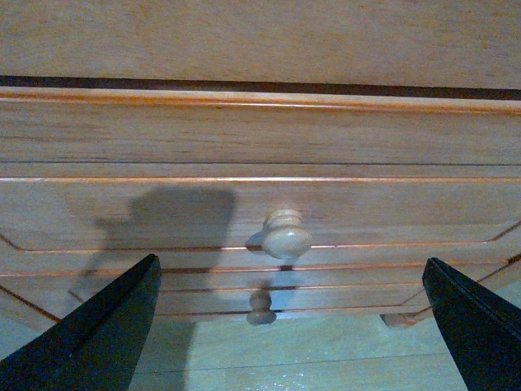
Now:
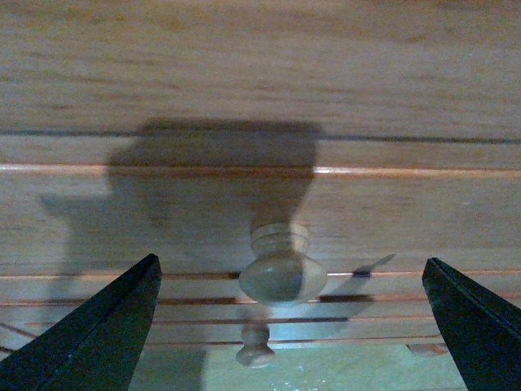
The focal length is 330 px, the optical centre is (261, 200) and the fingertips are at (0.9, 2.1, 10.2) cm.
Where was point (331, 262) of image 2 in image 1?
[316, 236]
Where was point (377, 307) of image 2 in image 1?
[353, 275]
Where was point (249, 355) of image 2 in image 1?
[256, 315]
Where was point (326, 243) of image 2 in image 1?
[312, 222]
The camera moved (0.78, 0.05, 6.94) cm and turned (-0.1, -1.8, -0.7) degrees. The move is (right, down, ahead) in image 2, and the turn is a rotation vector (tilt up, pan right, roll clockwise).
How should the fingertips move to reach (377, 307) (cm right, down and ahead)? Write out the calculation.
Same point in image 1: (353, 275)
Lens distortion: small
With the camera's turn undone = (353, 275) rotated by (0.1, 1.8, 0.7) degrees = (363, 276)
Disparity in y = 276 - 307 = -31 px
Pixels from centre = 276 - 200 = 76 px
Depth = (focal length · move down - pixels from centre · move ahead) / disparity = (330 · 0.05 - 76 · 6.94) / (-31) = (16.5 - 527.44) / (-31) = -510.94 / (-31) = 16.5 cm
Right of the camera = (x - centre x) · depth / focal length = (377 - 261) · 16.5 / 330 = 5.8 cm
Down from the camera = (y - centre y) · depth / focal length = (307 - 200) · 16.5 / 330 = 5.3 cm
From the fingertips = (right, down, depth) - fingertips = (5.8, 5.3, 16.5) - (0.9, 2.1, 10.2) = (4.9, 3.2, 6.3) cm
Would the fingertips close on that exact spot? no
